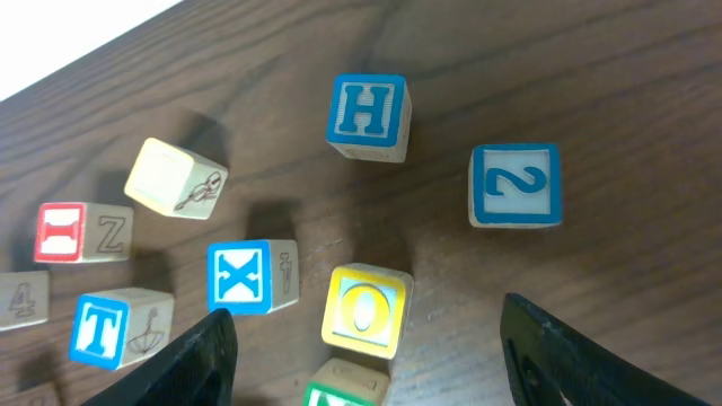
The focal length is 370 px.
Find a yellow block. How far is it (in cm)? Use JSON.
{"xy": [369, 289], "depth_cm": 14.4}
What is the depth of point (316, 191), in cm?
18.8
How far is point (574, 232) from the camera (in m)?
0.159
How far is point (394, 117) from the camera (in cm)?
15.2
